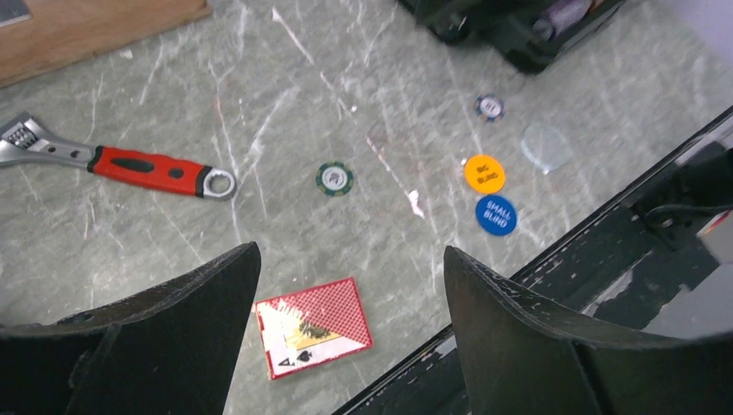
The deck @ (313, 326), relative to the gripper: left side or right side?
left
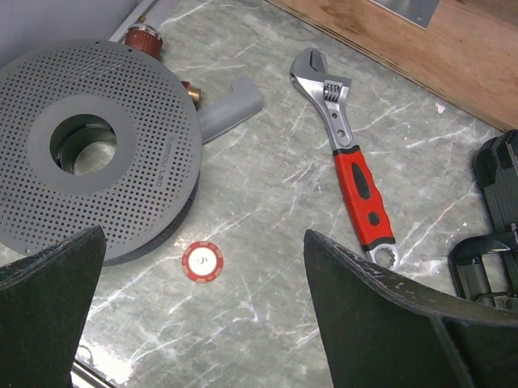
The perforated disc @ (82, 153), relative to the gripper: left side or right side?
left
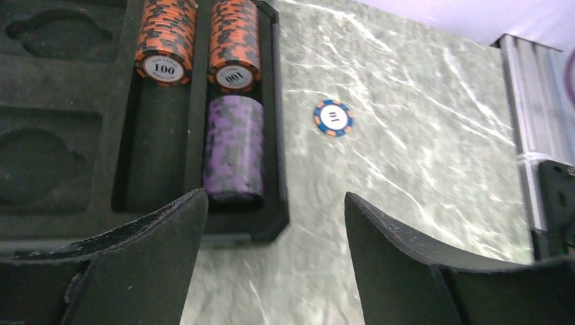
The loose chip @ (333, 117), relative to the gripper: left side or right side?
right
